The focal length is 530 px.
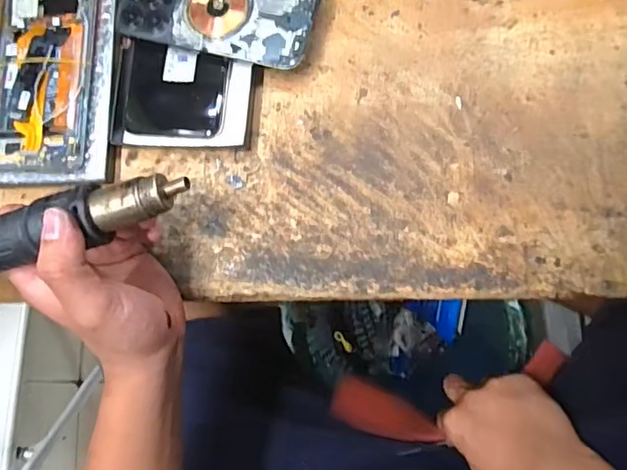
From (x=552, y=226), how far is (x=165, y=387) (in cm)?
26.5

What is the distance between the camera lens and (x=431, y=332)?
36.25 inches

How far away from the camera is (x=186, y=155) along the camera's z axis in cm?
38.1

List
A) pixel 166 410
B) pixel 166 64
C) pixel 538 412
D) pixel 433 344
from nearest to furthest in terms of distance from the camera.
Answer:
pixel 166 410, pixel 166 64, pixel 538 412, pixel 433 344

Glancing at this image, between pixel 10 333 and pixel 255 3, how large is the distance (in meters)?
0.554

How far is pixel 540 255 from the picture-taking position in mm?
350

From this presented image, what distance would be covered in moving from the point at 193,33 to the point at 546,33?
245mm

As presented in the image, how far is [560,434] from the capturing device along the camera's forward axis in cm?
41.7

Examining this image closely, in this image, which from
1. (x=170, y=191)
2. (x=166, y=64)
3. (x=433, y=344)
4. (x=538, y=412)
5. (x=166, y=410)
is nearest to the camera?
(x=170, y=191)

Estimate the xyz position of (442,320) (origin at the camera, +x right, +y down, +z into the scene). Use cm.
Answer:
(20.0, 13.0, 86.3)

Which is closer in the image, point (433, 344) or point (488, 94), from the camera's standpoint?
point (488, 94)

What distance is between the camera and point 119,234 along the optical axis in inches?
13.77

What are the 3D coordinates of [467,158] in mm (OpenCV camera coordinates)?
(103, -53, 361)

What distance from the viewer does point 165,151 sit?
38.2 cm

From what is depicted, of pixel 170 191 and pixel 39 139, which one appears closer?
pixel 170 191

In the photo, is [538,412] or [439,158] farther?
[538,412]

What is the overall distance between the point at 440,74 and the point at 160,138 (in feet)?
0.676

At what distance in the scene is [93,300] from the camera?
0.277 meters

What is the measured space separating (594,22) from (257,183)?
0.254 m

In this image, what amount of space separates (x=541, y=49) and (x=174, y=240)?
0.287 m

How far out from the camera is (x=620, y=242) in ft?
1.130

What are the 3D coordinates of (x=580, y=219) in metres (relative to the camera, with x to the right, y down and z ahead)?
(0.168, -0.011, 0.349)

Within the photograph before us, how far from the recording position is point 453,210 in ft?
1.175
